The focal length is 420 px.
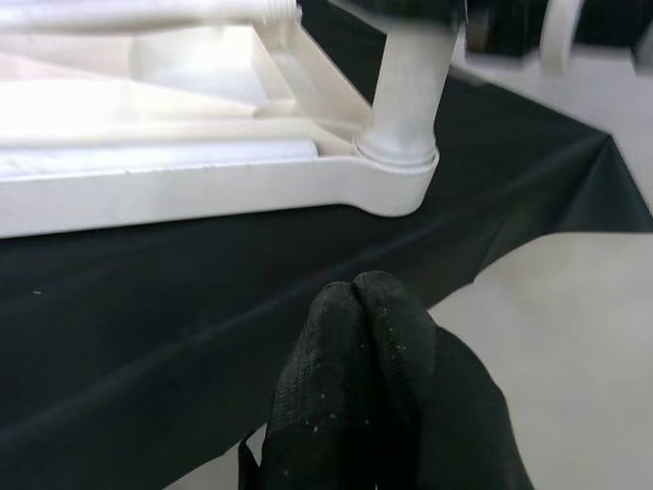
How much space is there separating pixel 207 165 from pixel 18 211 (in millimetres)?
92

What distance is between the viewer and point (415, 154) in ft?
0.842

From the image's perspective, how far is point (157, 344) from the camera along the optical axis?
19.1 centimetres

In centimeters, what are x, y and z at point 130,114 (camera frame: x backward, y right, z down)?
(-27.3, -13.2, -8.6)

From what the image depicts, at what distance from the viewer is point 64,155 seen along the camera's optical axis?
0.207 metres

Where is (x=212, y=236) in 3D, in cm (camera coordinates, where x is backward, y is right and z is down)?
(-23.8, -6.7, -0.5)

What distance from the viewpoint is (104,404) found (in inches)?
6.88

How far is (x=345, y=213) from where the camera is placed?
0.274m

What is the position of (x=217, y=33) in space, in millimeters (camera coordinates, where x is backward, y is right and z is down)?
(-401, -110, -205)

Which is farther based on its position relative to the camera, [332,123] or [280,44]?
[280,44]

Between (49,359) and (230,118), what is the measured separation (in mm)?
176

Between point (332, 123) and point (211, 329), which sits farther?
point (332, 123)

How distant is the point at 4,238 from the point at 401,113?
0.731ft

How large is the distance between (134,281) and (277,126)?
0.425 ft

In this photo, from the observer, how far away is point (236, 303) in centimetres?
21.1

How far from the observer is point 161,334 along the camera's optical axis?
195 mm

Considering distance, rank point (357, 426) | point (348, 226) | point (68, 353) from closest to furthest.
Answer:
point (357, 426) < point (68, 353) < point (348, 226)

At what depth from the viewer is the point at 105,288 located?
0.670ft

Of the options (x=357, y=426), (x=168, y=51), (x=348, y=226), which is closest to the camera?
(x=357, y=426)

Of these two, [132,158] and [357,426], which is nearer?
[357,426]

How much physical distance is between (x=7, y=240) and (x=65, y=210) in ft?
0.114

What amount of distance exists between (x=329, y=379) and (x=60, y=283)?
192mm

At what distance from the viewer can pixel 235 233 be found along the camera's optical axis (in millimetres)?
243
